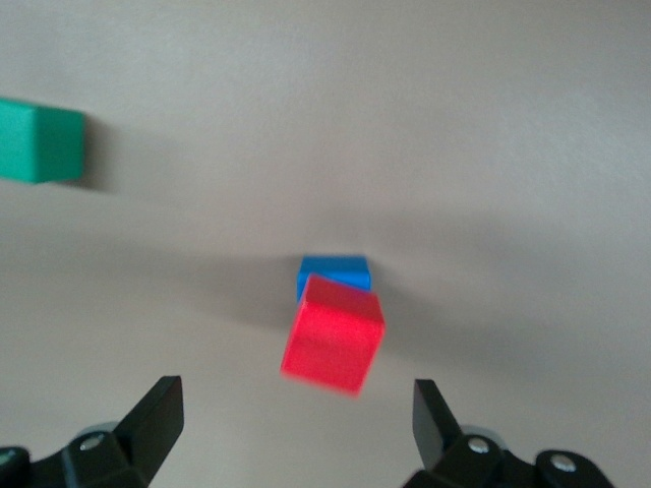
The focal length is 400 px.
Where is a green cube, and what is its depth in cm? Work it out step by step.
Position in the image: (38, 140)
Edges: (42, 105), (42, 182)
Size in pixels = 182 - 105 = 77 px
Actual size ≈ 4.9 cm
Depth = focal length × actual size / size in pixels = 400 × 4.9 / 77 = 25.5 cm
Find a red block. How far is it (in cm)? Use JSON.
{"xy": [335, 333], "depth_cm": 22.2}
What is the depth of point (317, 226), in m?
0.303
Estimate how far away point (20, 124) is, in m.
0.238
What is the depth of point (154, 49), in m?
0.274
